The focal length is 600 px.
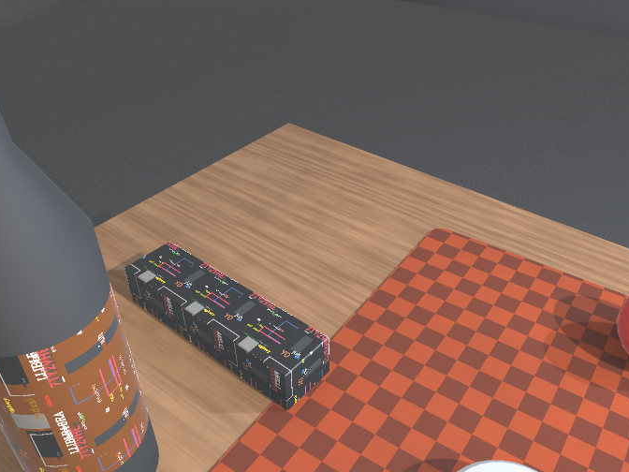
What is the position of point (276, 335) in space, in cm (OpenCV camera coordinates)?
(-2.8, 7.3, 44.5)

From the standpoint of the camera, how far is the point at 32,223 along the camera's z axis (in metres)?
0.270

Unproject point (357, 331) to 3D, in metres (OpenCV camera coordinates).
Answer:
(0.035, 0.080, 0.499)

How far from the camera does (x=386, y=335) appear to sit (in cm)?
49.5

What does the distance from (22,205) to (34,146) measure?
2.021 meters

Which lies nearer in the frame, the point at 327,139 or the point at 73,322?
the point at 73,322

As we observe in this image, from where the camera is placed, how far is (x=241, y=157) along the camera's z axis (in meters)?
0.737

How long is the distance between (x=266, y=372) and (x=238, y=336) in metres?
0.035

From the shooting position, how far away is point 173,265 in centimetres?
51.2

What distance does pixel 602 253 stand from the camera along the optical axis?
0.578 meters

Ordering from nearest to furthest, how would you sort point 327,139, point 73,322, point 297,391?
1. point 73,322
2. point 297,391
3. point 327,139

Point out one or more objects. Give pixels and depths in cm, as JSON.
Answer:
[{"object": "box", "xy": [230, 323], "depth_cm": 45.6}]

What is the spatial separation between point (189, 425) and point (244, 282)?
0.155 metres

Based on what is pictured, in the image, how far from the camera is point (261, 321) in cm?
45.7

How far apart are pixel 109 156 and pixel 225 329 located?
1.724 m

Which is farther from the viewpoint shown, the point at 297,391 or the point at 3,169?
the point at 297,391

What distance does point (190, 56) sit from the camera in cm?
275.6

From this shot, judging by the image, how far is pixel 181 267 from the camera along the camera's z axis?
510 mm
